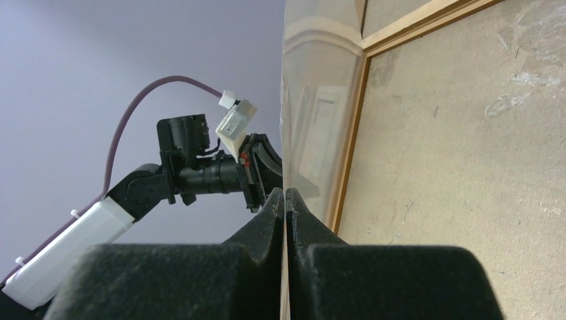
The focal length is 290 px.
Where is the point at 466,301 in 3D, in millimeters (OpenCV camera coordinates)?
(19, 15, 30)

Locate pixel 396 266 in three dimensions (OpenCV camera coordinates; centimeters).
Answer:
(1.2, 1.2, 3.3)

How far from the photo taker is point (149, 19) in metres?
0.65

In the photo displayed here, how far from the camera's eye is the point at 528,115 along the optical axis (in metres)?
0.19

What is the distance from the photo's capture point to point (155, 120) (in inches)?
26.92

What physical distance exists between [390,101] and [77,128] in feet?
2.18

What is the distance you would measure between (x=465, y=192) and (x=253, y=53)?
2.035ft

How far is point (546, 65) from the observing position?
187mm

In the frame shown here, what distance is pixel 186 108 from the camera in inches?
27.49

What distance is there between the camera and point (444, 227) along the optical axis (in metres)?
0.24

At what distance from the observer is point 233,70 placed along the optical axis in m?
0.72

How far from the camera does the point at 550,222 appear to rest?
17.2cm

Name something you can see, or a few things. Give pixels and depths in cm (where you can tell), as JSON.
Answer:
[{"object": "frame rail", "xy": [347, 167], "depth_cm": 41.9}, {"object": "pane", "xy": [313, 101]}]

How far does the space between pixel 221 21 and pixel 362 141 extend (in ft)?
1.66

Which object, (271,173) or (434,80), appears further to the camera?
(271,173)

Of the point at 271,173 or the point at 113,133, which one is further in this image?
the point at 113,133

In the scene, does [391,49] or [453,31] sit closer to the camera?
[453,31]

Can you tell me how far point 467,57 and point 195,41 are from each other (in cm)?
60.9
